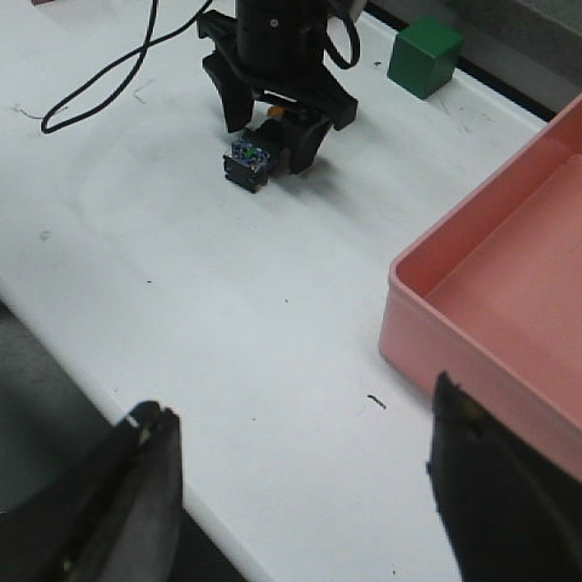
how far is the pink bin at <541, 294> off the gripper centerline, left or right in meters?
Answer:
Right: 0.191m
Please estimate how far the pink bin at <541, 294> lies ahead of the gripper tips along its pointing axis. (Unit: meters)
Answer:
About 0.341m
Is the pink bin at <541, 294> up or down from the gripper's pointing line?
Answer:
Down
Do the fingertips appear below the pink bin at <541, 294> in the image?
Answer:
Yes
